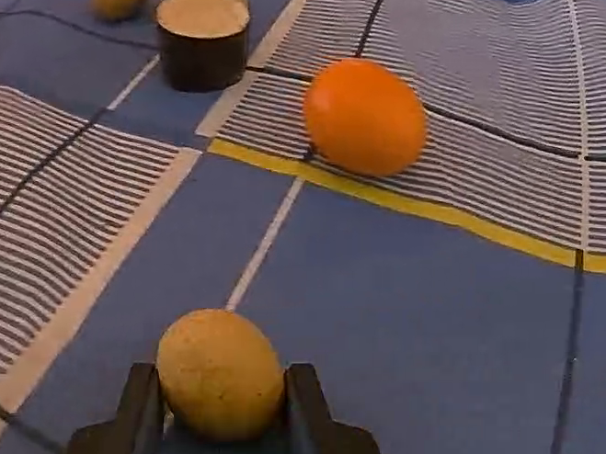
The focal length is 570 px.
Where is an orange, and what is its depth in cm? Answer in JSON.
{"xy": [362, 116], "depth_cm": 16.0}
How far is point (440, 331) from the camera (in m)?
0.14
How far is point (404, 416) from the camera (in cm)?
12.5
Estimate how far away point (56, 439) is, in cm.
12.5
